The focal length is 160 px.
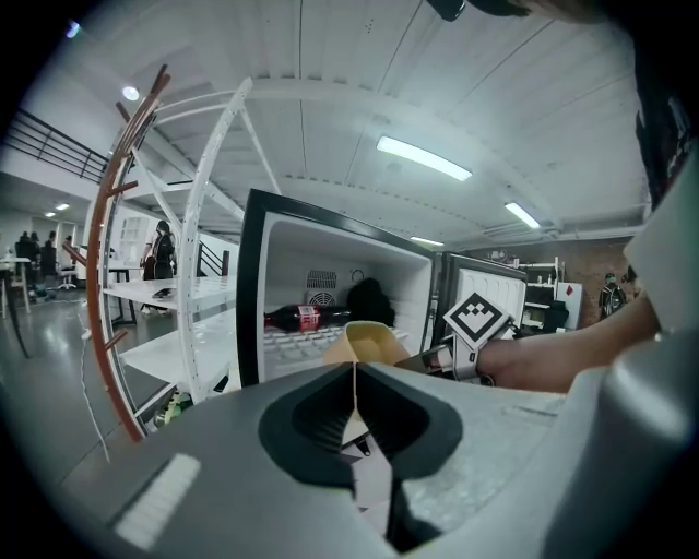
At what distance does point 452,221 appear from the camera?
3643 mm

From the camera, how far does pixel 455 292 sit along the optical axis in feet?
1.180

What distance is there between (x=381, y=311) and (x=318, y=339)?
0.193 metres

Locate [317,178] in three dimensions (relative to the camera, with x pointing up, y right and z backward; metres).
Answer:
(1.932, -0.626, -2.788)

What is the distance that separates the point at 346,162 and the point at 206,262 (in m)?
4.219

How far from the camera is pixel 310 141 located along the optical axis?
5.932 feet

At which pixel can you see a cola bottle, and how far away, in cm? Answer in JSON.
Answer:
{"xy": [297, 318], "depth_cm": 32.8}

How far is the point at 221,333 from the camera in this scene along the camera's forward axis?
1.045m

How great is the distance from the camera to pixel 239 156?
784 mm

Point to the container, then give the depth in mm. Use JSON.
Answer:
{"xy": [365, 341], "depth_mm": 280}

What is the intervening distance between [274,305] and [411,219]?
448.1cm

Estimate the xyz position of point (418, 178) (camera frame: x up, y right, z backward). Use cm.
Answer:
(172.1, 114.9, -239.5)

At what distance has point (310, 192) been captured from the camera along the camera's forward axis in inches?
129.19

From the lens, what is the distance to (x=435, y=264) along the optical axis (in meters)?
0.394

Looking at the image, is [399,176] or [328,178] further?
[328,178]

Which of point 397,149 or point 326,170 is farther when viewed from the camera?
point 326,170

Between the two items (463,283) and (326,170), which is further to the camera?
(326,170)

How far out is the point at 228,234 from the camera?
122.4 cm

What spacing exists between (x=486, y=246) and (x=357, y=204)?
386.6cm
